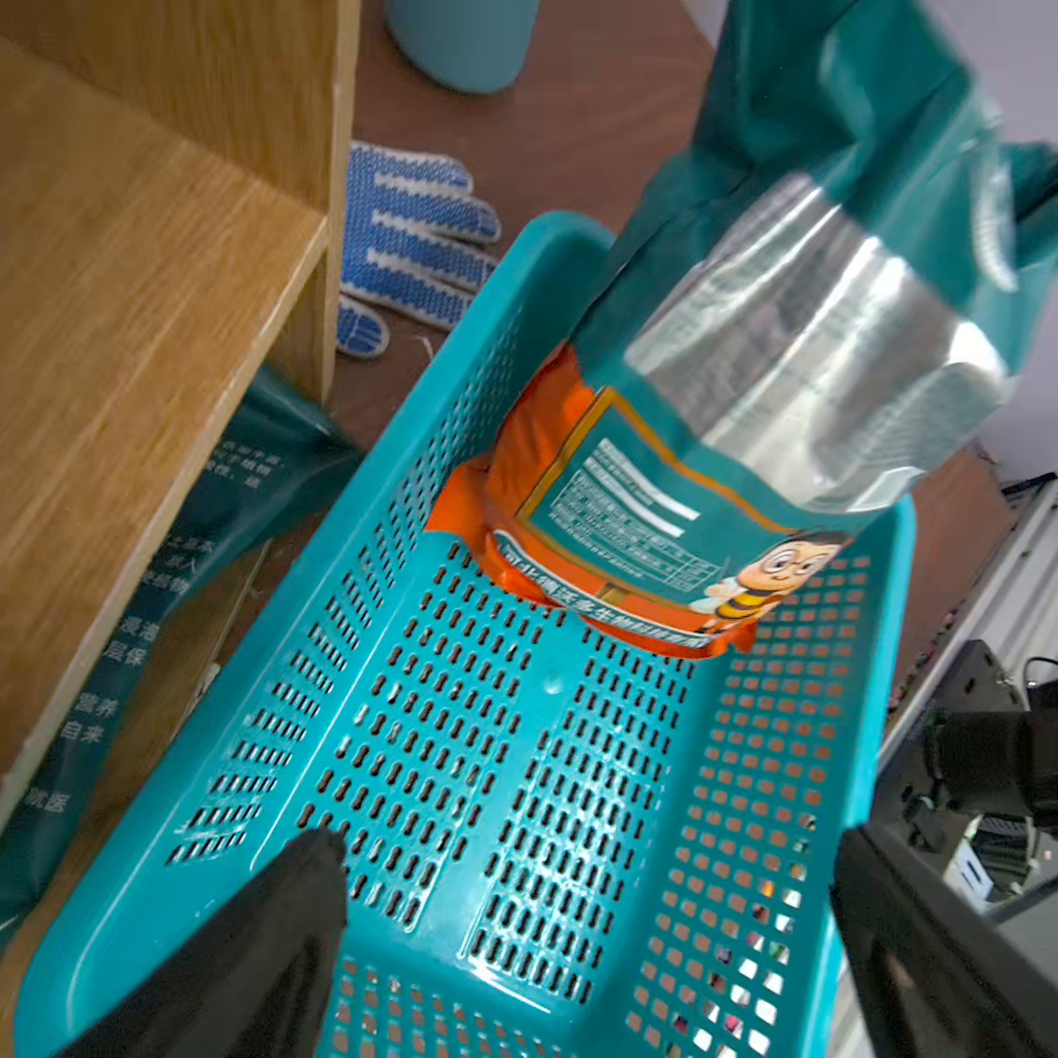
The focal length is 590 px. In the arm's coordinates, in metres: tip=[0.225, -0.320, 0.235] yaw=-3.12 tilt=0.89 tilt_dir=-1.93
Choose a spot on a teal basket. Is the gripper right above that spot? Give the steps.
Teal basket: pixel (588, 806)
Going straight down, the gripper lands at: (387, 780)
Gap right in the image ≈ 0.108 m
Gap up in the image ≈ -0.015 m
Image right, in the arm's axes = (cos(yaw), sin(yaw)) = (cos(-3.12), sin(-3.12)) = (-1.000, -0.022)
Image up, in the arm's axes = (-sin(yaw), cos(yaw)) = (0.022, -1.000)
Move = gap right * image right + gap up * image up = 0.108 * (-1.000, -0.022) + (-0.015) * (0.022, -1.000) = (-0.108, 0.013) m
Target = tip + move = (0.225, -0.320) + (-0.108, 0.013) = (0.117, -0.307) m
Length of the move = sqrt((-0.108)^2 + 0.013^2) = 0.109 m
Lined up (within 0.02 m)? 0.109 >= 0.02, so no
